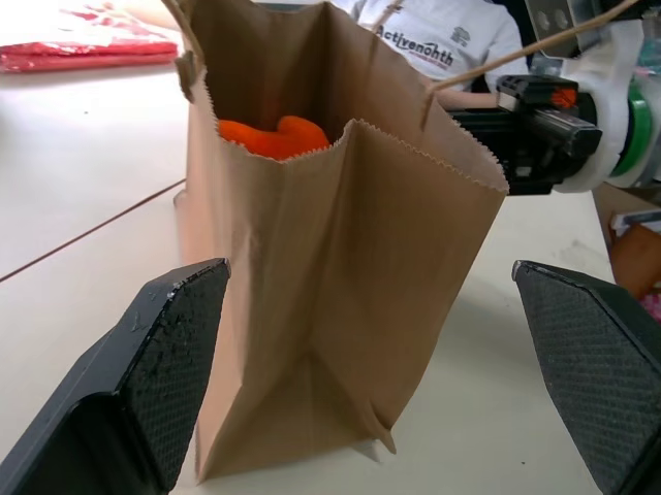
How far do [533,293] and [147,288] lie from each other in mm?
83

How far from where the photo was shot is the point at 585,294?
75 mm

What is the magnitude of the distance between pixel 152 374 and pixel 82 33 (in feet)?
1.77

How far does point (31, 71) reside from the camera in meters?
0.41

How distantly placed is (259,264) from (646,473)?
0.09 metres

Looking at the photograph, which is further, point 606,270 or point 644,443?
point 606,270

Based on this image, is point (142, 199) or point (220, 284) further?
point (142, 199)

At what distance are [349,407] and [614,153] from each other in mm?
182

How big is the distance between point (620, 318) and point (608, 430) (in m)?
0.02

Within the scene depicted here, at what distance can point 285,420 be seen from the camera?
0.20m

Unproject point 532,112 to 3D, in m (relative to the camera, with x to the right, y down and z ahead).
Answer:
(0.096, -0.065, 0.190)

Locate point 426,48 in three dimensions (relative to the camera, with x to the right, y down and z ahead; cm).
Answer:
(24.2, -50.2, 99.9)

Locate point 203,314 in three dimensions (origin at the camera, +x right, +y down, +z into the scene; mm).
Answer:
(-26, 13, 84)

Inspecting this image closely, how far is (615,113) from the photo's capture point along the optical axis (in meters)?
0.19

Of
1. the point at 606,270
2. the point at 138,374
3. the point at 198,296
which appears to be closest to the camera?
the point at 138,374

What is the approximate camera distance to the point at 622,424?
0.06m

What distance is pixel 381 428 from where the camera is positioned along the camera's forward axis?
0.673 ft

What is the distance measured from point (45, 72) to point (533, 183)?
476mm

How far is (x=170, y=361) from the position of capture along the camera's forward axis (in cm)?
6.8

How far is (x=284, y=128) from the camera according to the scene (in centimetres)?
23.8

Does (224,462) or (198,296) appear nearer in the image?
(198,296)

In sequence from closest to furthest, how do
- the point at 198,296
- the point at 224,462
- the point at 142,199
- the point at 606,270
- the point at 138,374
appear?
the point at 138,374, the point at 198,296, the point at 224,462, the point at 142,199, the point at 606,270

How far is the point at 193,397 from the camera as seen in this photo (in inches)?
3.03
